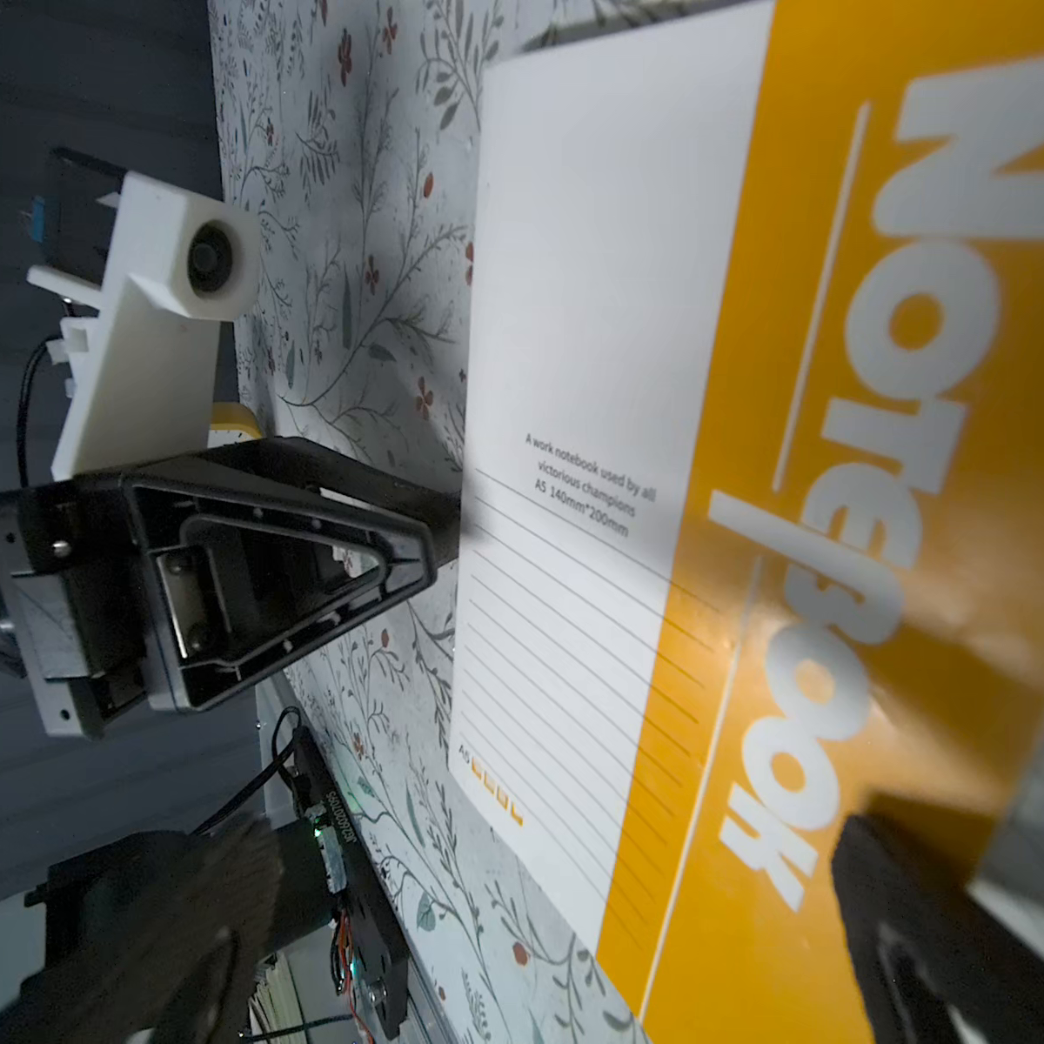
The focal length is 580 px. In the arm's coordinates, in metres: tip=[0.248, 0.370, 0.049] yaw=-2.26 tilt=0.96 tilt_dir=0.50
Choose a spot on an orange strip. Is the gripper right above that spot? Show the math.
Orange strip: at (836, 541)
Spot straight below the gripper: (720, 760)
Offset right in the picture ≈ 0.021 m
Offset up in the picture ≈ 0.046 m
Picture right, in the arm's axes = (cos(yaw), sin(yaw)) = (cos(-2.26), sin(-2.26)) = (-0.636, -0.772)
Picture up, in the arm's axes = (-sin(yaw), cos(yaw)) = (0.772, -0.636)
Move = offset right · picture right + offset up · picture up = 0.021 · (-0.636, -0.772) + 0.046 · (0.772, -0.636) = (0.022, -0.045) m
New position = tip + move = (0.248, 0.370) + (0.022, -0.045) = (0.270, 0.325) m
Length of the move = √(0.022² + (-0.045)²) = 0.050 m
Lined up (within 0.02 m)? 0.050 ≥ 0.02, so no
